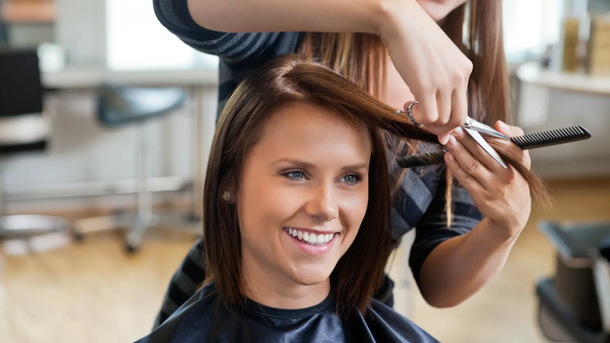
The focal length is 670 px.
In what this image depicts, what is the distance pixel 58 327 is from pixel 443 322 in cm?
150

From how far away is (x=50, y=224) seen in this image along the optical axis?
355cm

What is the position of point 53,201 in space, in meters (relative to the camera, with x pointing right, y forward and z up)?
(-1.43, 3.83, -0.17)

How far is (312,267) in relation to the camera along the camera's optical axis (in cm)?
87

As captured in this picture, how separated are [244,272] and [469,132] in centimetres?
40

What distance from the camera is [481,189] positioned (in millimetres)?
782

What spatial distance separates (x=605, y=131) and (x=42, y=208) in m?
3.62

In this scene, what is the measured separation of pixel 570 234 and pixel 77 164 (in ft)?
9.13

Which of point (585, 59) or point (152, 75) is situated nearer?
point (585, 59)

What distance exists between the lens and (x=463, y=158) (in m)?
0.75

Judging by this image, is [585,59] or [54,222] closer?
[585,59]

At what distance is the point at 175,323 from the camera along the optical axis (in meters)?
0.95

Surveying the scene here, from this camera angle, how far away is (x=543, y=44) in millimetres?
4234

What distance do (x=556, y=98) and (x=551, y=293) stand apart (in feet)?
8.68

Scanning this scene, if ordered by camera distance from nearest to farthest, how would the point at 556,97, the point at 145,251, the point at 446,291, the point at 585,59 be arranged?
1. the point at 446,291
2. the point at 585,59
3. the point at 145,251
4. the point at 556,97

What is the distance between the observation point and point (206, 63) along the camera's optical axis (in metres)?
3.91

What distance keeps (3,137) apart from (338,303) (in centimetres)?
252

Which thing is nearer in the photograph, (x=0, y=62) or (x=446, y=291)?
(x=446, y=291)

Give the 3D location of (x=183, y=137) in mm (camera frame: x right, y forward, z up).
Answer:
(-726, 4020, 202)

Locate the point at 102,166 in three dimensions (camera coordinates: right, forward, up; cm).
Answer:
(-117, 391, 3)

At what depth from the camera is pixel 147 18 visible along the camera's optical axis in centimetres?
384

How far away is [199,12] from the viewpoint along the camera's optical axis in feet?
2.30

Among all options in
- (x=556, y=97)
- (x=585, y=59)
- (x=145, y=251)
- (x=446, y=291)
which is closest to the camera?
(x=446, y=291)
